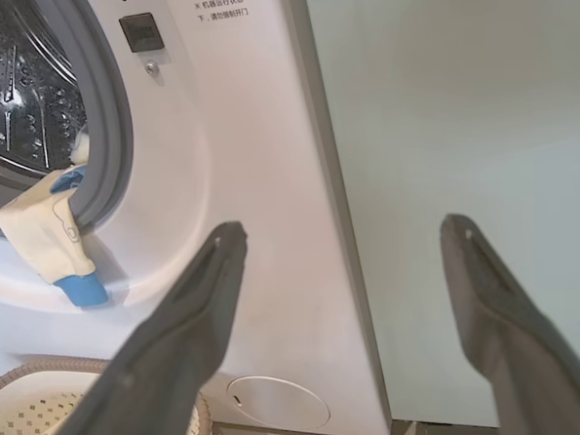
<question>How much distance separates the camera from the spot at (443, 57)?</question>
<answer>0.229 m</answer>
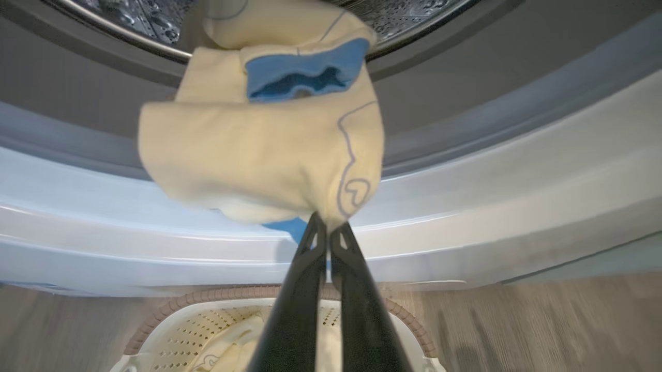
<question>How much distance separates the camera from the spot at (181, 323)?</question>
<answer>0.254 m</answer>
